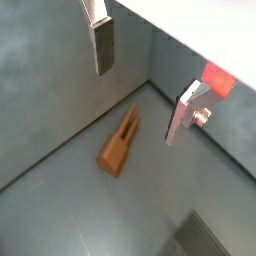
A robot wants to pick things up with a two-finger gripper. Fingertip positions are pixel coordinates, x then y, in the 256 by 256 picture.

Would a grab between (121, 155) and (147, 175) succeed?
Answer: No

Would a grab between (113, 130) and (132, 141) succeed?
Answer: Yes

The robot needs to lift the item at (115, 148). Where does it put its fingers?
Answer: [[101, 135], [138, 149]]

